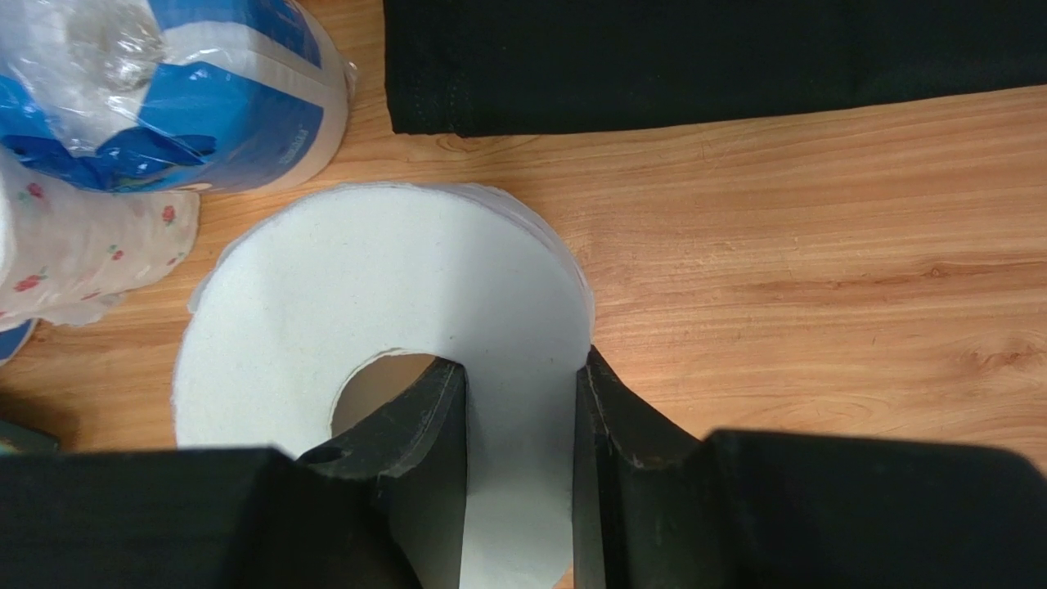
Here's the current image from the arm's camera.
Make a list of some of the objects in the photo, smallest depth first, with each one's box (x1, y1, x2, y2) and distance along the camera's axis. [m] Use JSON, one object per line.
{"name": "blue plastic-wrapped paper roll", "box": [0, 0, 352, 193], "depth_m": 0.176}
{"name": "blue plastic object", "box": [0, 0, 324, 192], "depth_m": 0.186}
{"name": "black folded cloth", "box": [384, 0, 1047, 137], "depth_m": 0.262}

